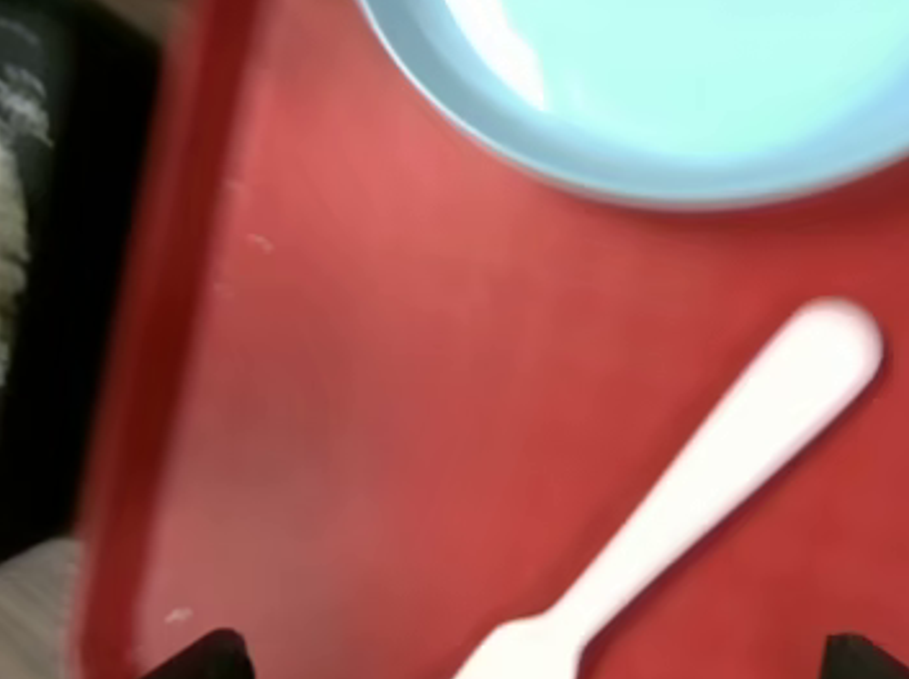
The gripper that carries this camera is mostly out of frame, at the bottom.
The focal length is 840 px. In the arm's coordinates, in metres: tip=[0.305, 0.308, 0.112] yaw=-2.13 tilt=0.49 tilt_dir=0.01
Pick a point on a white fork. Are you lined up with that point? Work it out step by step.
White fork: pixel (673, 523)
Going straight down, the gripper lands at: (664, 500)
Gap right in the image ≈ 0.002 m
Gap up in the image ≈ -0.006 m
Image right, in the arm's axes = (cos(yaw), sin(yaw)) = (cos(-2.13), sin(-2.13)) = (-0.531, -0.848)
Image up, in the arm's axes = (-sin(yaw), cos(yaw)) = (0.848, -0.531)
Move = gap right × image right + gap up × image up = 0.002 × (-0.531, -0.848) + (-0.006) × (0.848, -0.531) = (-0.006, 0.001) m
Target = tip + move = (0.305, 0.308) + (-0.006, 0.001) = (0.299, 0.309) m
Length of the move = √((-0.006)² + 0.001²) = 0.006 m
Lined up (within 0.02 m)? 0.006 < 0.02, so yes
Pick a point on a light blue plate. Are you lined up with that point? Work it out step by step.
Light blue plate: pixel (753, 34)
Going straight down, the gripper lands at: (664, 500)
Gap right in the image ≈ 0.019 m
Gap up in the image ≈ 0.111 m
Image right, in the arm's axes = (cos(yaw), sin(yaw)) = (cos(-2.13), sin(-2.13)) = (-0.531, -0.848)
Image up, in the arm's axes = (-sin(yaw), cos(yaw)) = (0.848, -0.531)
Move = gap right × image right + gap up × image up = 0.019 × (-0.531, -0.848) + 0.111 × (0.848, -0.531) = (0.084, -0.075) m
Target = tip + move = (0.305, 0.308) + (0.084, -0.075) = (0.389, 0.233) m
Length of the move = √(0.084² + (-0.075)²) = 0.113 m
Lined up (within 0.02 m)? 0.113 ≥ 0.02, so no
